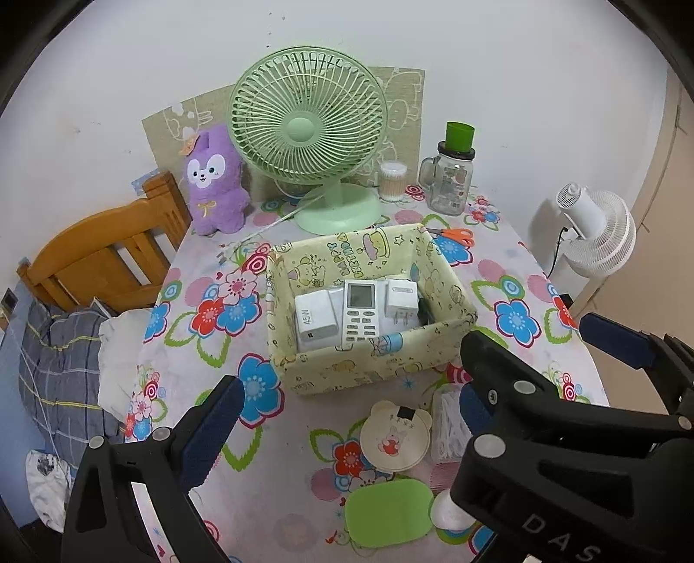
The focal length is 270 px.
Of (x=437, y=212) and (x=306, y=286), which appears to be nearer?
(x=306, y=286)

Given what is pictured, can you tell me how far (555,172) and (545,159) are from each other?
7.1cm

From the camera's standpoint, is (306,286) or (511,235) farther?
(511,235)

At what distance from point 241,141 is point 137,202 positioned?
38.6 centimetres

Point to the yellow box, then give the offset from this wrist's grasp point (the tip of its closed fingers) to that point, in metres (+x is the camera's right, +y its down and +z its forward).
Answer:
(347, 377), offset (-0.003, 0.041, 0.130)

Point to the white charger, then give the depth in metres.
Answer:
[316, 315], 0.320 metres

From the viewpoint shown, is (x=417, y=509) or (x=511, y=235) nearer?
(x=417, y=509)

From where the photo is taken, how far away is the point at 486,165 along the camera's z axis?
0.55 metres

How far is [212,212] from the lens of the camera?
450 millimetres

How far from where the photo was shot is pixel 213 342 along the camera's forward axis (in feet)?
1.12

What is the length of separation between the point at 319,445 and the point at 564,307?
0.43 metres

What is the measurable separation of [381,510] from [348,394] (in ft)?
0.45

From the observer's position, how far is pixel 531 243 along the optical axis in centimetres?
78.6

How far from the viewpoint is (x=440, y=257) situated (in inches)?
11.20

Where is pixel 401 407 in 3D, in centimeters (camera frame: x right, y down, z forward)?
(5.6, 11.5, 27.1)

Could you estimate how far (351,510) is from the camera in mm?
206

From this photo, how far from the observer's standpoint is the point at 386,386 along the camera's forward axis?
296 millimetres

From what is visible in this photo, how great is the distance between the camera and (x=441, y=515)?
184mm

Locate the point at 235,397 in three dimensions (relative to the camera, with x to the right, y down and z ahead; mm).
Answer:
(-48, 40, 100)
